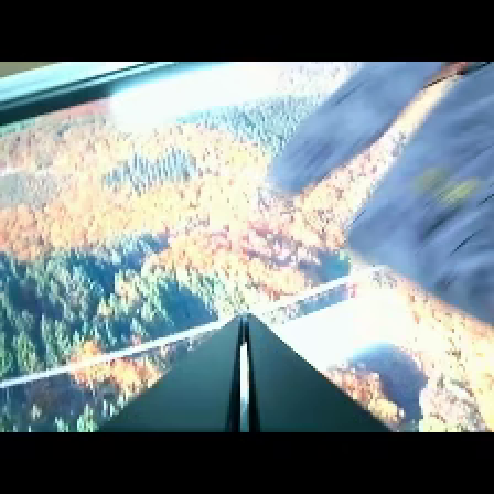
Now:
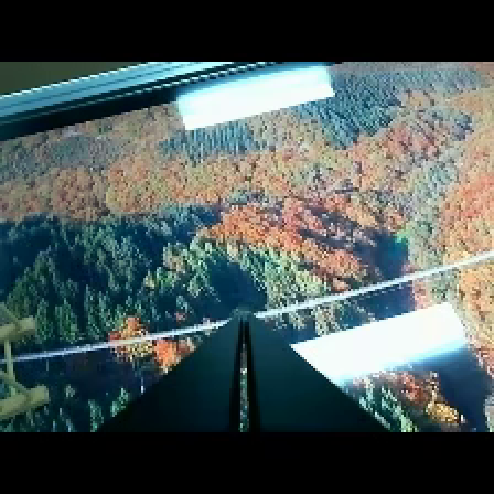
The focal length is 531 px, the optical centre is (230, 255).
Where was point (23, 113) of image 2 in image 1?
out of view
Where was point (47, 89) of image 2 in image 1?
out of view
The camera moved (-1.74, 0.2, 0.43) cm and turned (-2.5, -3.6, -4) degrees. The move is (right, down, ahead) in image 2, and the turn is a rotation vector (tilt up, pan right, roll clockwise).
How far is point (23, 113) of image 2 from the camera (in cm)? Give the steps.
Same point in image 1: out of view, so can't triangulate
Depth ≈ 63.6 cm
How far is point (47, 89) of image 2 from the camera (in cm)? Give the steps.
Same point in image 1: out of view, so can't triangulate
Depth ≈ 64.5 cm
